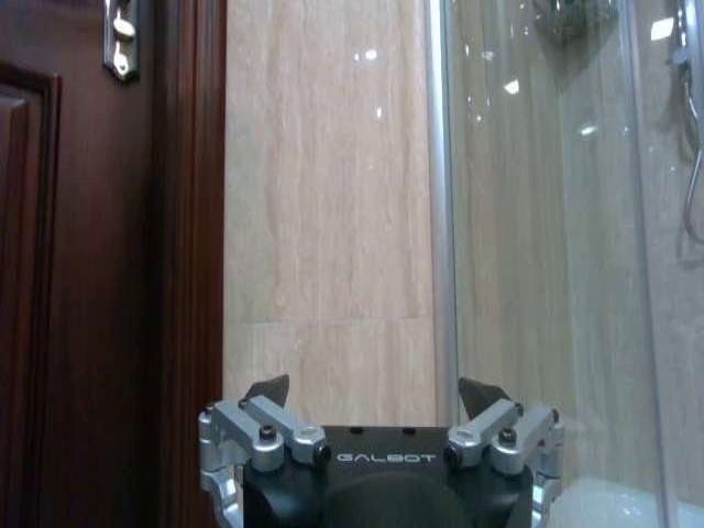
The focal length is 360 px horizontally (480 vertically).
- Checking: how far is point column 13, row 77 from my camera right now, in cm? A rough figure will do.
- About 48 centimeters
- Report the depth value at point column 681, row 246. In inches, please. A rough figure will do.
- About 22 inches
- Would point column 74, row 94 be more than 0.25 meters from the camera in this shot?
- Yep
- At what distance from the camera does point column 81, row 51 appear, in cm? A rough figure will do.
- About 53 centimeters
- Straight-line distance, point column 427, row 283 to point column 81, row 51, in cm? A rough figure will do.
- About 71 centimeters
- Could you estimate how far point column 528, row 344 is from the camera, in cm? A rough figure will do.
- About 71 centimeters
